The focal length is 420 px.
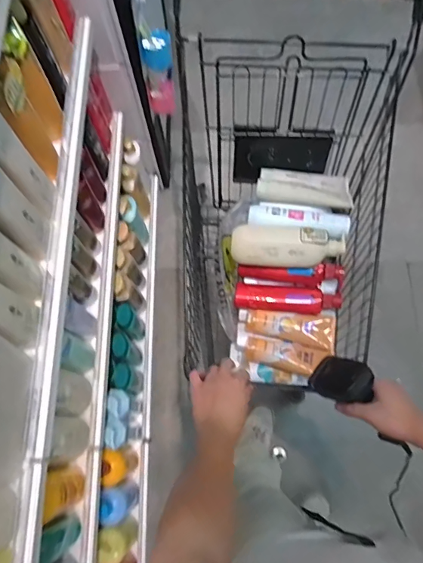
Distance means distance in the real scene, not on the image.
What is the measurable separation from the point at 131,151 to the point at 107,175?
25.0cm

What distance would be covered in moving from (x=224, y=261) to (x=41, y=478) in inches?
24.19

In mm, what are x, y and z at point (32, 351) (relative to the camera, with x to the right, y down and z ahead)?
(-280, 109, 657)

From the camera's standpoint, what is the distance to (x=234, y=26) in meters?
2.131

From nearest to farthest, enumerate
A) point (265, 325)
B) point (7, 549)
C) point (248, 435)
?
point (7, 549)
point (265, 325)
point (248, 435)

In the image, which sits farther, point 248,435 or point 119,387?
point 248,435

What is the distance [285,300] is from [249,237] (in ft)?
0.527

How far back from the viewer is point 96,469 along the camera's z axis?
0.927 metres

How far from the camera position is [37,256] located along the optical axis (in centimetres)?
70.6

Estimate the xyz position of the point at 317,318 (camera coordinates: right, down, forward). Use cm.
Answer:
(23.7, 8.4, 93.9)

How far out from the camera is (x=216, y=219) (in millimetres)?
1197

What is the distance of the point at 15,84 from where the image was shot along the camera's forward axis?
23.85 inches

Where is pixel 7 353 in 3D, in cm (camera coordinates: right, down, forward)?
(-29.1, 10.3, 60.1)

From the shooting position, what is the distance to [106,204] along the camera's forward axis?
42.78 inches

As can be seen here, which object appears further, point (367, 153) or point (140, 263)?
point (140, 263)

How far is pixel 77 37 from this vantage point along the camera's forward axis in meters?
0.877

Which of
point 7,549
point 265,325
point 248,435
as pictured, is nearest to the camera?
point 7,549

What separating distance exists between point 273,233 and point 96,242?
0.435m

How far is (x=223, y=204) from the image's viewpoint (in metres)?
1.160

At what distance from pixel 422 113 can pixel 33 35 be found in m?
1.660

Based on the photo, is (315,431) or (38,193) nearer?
(38,193)

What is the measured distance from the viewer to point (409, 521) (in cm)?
127.8

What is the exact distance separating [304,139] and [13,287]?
0.689 meters
